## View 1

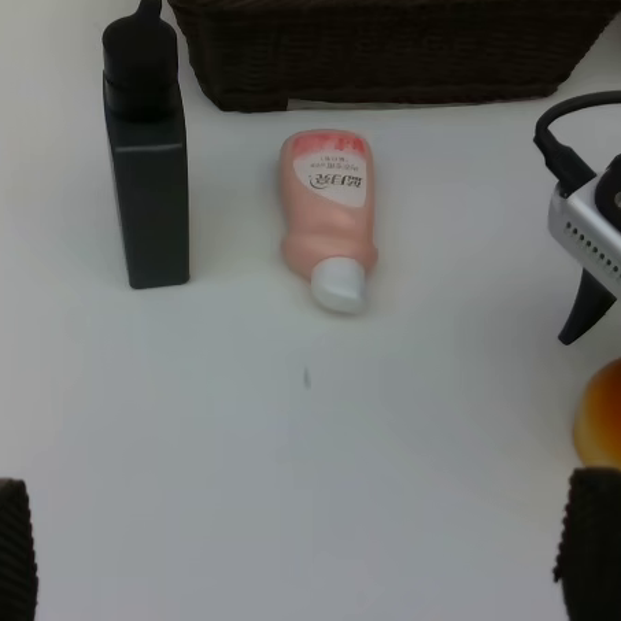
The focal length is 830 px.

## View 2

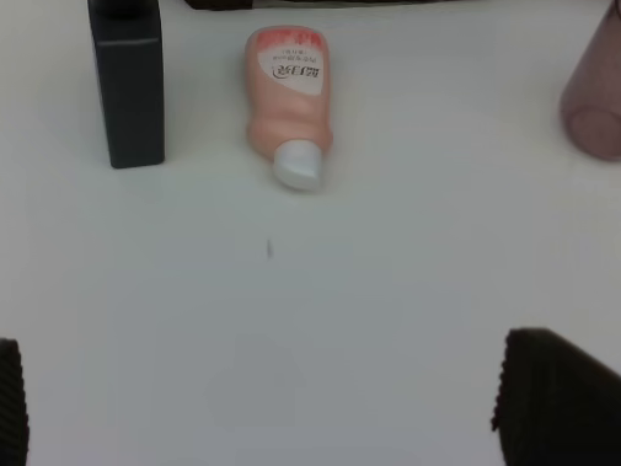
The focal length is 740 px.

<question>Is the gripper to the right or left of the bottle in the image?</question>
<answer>Right</answer>
